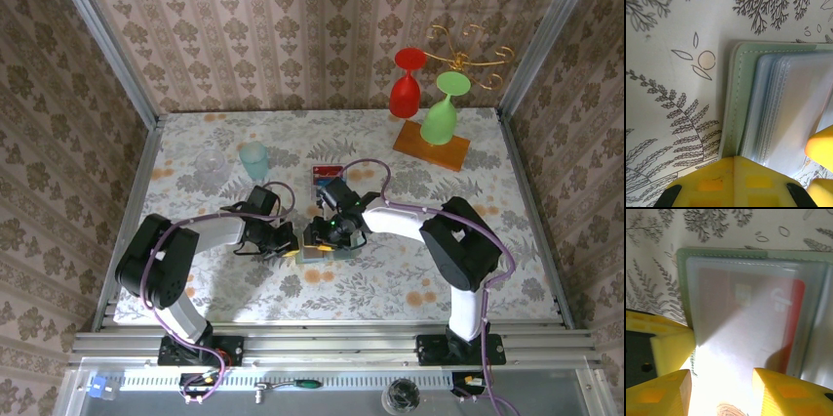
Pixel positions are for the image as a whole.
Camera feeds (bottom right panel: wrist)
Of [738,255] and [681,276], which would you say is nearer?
[738,255]

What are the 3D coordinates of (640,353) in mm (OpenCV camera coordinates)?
(-49, 23, 89)

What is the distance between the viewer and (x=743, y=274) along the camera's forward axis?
0.304ft

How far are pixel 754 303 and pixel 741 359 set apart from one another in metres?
0.04

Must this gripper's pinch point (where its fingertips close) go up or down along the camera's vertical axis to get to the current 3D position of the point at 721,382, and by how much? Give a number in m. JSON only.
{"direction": "down", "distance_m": 0.022}

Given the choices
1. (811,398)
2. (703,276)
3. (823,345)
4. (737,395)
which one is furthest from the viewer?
(737,395)

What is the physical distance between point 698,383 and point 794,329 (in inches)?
4.22

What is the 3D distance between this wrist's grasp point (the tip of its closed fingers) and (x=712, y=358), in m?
0.04

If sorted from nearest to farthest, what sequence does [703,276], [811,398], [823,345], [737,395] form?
[811,398], [823,345], [703,276], [737,395]

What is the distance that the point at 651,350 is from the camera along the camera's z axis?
0.300ft

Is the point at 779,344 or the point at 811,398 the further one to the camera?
the point at 779,344

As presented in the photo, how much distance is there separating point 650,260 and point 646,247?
0.034ft

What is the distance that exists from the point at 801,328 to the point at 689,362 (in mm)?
104

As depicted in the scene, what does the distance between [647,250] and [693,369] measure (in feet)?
0.36

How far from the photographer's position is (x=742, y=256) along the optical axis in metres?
0.09

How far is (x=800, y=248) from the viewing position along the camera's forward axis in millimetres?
75

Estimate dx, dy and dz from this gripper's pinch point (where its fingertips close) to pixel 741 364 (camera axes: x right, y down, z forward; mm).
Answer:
(12, 0, 24)

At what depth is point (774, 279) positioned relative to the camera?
0.09 metres

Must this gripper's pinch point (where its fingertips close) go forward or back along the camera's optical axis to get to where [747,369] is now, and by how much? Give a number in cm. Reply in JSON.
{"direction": "forward", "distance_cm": 2.3}

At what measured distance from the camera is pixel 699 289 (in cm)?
11.4

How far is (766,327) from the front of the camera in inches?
3.80

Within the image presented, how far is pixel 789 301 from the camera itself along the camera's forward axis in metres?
0.09

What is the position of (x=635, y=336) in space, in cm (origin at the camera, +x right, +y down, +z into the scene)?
(-5.0, 1.3, 8.6)

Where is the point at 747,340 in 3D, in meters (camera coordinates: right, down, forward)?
(0.011, 0.017, 0.107)

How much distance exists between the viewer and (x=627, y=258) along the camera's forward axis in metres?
0.15

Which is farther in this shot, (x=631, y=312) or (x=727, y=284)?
(x=631, y=312)
